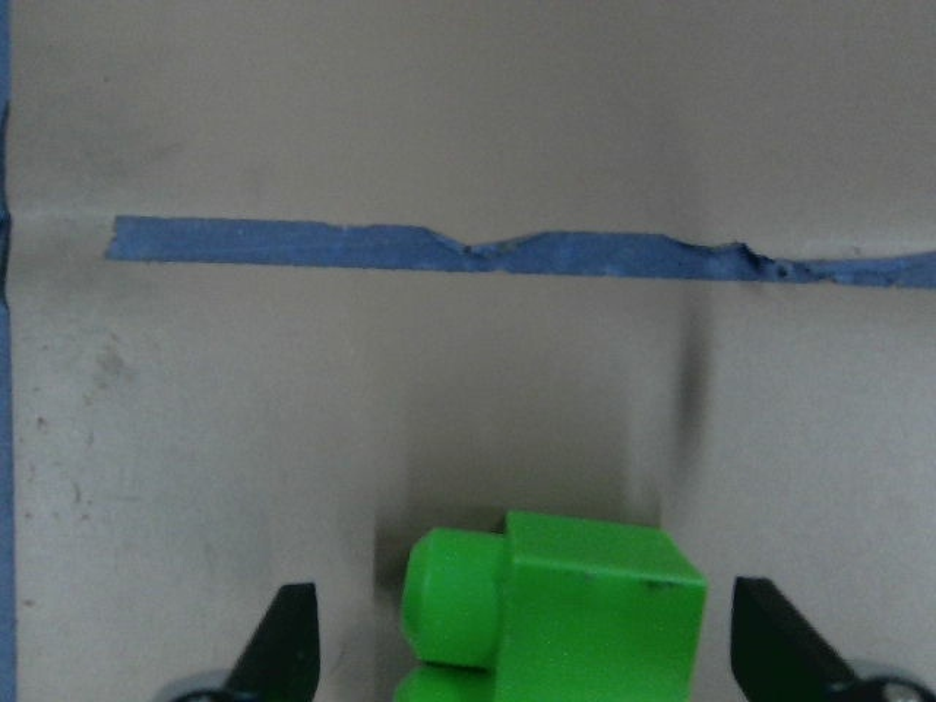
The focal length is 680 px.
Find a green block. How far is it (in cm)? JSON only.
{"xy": [560, 607], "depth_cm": 13.0}
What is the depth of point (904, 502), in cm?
16.3
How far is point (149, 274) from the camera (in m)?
0.158
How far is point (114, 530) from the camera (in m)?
0.162
